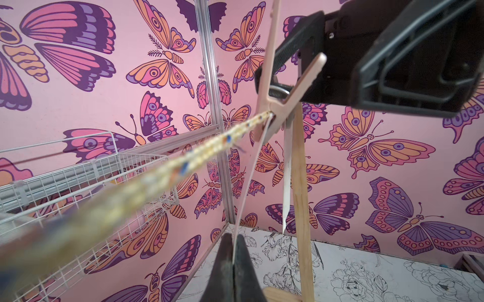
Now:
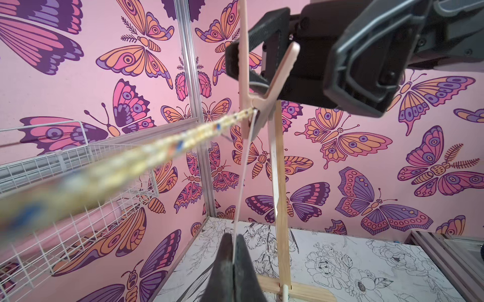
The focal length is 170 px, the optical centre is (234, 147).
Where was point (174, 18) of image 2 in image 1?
[196, 30]
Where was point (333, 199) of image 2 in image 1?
[363, 212]
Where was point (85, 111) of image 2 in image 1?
[116, 122]
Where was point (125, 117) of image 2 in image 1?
[150, 126]
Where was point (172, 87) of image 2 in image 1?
[193, 96]
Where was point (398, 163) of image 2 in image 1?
[443, 174]
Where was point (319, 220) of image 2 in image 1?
[347, 234]
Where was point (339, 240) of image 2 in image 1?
[371, 258]
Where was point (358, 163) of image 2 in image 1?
[392, 173]
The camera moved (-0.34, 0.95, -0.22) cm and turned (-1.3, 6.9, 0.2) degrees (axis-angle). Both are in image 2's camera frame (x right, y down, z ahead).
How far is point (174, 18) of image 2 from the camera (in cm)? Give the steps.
Same point in image 1: (196, 30)
Lens distortion: small, but non-square pixels can throw off triangulation
Depth by eye ≈ 60.1 cm
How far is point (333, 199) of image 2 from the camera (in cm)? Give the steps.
Same point in image 1: (363, 212)
Lens distortion: small
Without the rotation = (363, 212) rotated by (1.3, -6.9, -0.2) degrees = (333, 202)
Parallax in y = 202 - 199 = 3 px, too small to triangulate
Depth by eye ≈ 62.3 cm
